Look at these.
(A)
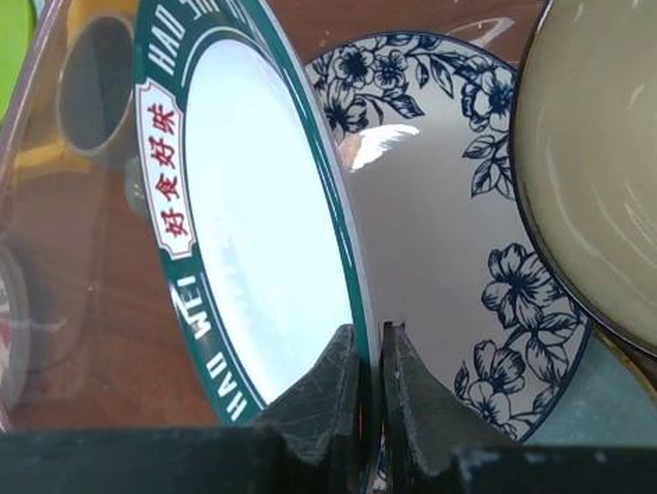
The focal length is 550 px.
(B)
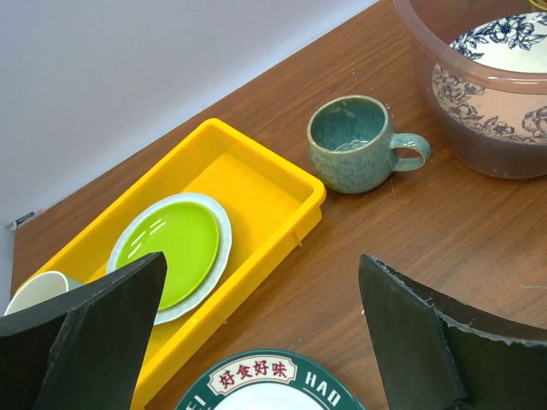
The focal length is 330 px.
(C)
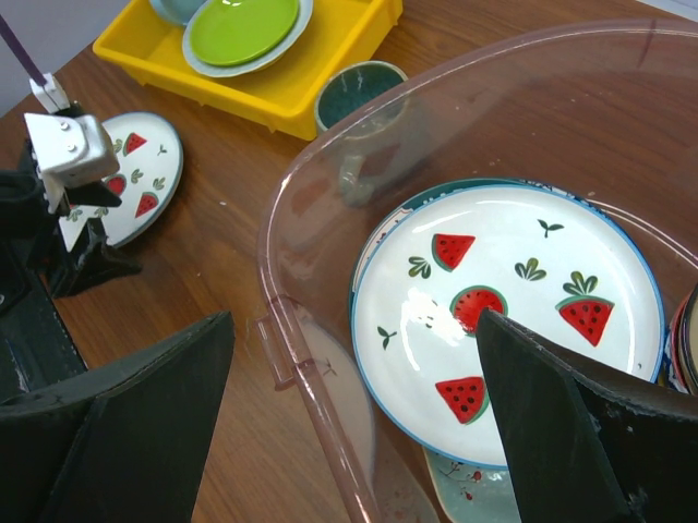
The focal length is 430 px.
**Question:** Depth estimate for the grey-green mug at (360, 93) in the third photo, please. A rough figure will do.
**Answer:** 0.43 metres

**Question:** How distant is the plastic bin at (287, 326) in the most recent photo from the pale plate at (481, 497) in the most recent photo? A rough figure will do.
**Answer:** 0.19 metres

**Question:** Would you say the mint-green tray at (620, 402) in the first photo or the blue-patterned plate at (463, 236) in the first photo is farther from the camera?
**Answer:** the blue-patterned plate

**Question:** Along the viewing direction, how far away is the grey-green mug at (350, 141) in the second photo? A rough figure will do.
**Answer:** 0.45 metres

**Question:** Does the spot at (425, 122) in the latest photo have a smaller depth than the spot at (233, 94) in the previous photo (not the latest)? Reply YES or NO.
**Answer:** YES

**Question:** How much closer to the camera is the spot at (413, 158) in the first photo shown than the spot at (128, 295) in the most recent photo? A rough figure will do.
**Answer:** 0.22 metres

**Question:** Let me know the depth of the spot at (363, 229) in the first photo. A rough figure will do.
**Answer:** 0.28 metres

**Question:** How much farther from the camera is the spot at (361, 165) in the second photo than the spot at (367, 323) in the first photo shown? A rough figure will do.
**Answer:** 0.25 metres

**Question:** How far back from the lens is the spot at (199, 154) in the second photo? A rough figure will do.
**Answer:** 0.51 metres

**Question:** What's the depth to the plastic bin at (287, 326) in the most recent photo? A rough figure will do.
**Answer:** 0.24 metres

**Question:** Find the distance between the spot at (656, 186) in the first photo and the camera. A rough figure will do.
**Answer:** 0.15 metres

